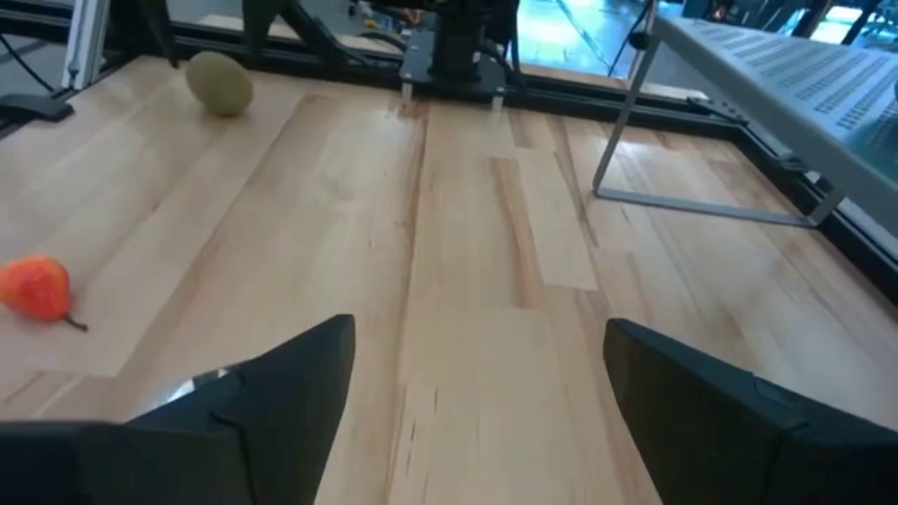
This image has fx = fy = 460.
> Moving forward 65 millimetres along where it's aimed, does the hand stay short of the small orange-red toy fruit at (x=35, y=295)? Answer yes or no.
yes
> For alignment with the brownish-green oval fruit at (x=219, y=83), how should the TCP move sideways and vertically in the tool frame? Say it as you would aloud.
left two hundred sixteen millimetres, up fifty-eight millimetres
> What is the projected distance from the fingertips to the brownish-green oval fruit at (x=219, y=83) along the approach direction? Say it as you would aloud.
three hundred forty-five millimetres
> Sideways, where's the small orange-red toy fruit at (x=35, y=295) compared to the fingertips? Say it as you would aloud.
left two hundred twenty-four millimetres
